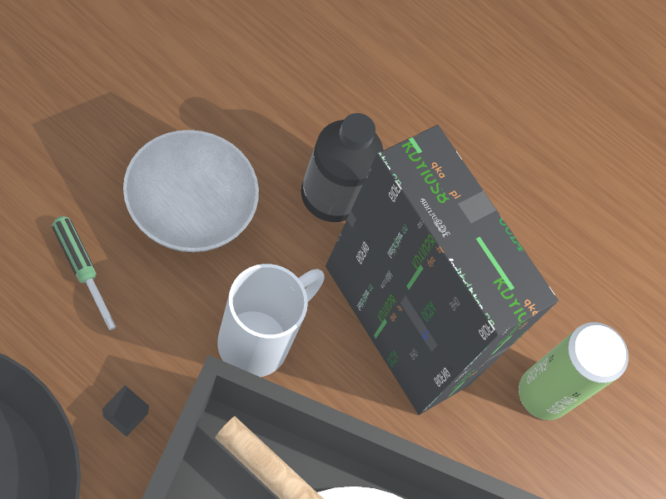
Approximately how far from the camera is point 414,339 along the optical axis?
0.928m

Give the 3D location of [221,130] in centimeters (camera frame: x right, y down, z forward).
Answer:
(-11.0, -11.8, 107.7)

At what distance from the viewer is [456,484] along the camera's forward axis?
91.8 centimetres

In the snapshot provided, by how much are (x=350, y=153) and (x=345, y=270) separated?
0.111 m

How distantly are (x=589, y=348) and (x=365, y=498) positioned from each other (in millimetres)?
230

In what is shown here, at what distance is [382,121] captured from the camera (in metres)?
1.114

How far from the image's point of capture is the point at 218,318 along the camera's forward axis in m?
0.999

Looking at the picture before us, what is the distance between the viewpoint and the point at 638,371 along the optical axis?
1.055 meters

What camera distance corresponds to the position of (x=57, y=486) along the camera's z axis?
2.951ft

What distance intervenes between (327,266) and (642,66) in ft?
1.460

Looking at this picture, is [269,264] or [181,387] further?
[181,387]

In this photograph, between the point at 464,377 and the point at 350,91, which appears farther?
the point at 350,91

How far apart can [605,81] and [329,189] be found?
376 mm

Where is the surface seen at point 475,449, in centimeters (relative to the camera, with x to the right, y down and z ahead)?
(13.1, 18.3, 99.4)

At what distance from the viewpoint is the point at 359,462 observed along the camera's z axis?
38.07 inches

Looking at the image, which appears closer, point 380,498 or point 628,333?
point 380,498

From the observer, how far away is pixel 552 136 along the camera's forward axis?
114.5cm
